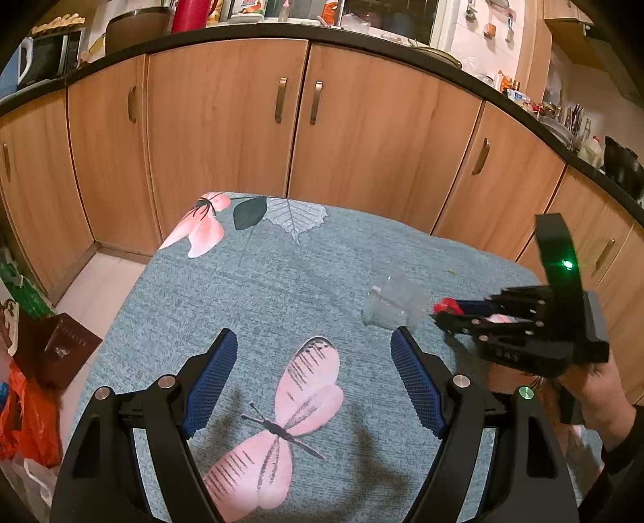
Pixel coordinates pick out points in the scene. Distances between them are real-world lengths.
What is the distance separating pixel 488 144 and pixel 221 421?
0.716 meters

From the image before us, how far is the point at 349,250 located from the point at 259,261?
10.8 cm

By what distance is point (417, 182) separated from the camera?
56.3 cm

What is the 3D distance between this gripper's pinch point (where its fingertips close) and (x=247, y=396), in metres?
0.074

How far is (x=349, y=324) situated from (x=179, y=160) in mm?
608

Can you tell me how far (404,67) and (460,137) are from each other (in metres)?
0.217

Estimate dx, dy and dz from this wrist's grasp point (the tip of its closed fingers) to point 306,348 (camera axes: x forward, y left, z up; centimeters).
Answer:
(5.9, 0.7, -2.7)

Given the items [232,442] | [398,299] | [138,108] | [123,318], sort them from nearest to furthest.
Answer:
[232,442]
[123,318]
[398,299]
[138,108]

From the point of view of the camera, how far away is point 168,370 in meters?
0.150

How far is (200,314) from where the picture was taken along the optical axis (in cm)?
19.3

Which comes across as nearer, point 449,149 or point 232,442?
point 232,442

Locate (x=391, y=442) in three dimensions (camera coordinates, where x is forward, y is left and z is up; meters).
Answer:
(0.139, -0.054, -0.123)

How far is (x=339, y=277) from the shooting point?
10.09 inches

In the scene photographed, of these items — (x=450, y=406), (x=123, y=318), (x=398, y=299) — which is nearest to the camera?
(x=450, y=406)

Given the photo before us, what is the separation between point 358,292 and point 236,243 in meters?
0.144

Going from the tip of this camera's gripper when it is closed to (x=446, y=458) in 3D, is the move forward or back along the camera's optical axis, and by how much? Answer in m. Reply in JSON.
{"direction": "back", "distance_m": 0.088}

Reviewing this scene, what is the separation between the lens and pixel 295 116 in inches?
18.44

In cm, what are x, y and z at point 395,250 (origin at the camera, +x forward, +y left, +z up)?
(31.5, -10.5, 2.6)

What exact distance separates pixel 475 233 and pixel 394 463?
71.5cm

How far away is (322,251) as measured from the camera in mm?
285

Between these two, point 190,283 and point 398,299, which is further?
point 398,299

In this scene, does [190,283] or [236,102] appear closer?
[190,283]

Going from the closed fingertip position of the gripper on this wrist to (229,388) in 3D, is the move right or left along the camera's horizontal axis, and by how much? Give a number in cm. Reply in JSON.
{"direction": "left", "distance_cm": 6.1}

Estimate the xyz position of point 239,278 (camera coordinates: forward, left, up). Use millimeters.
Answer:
(231, 73, -8)

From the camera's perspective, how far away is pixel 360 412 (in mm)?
156

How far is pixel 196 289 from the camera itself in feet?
0.694

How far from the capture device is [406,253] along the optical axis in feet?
1.030
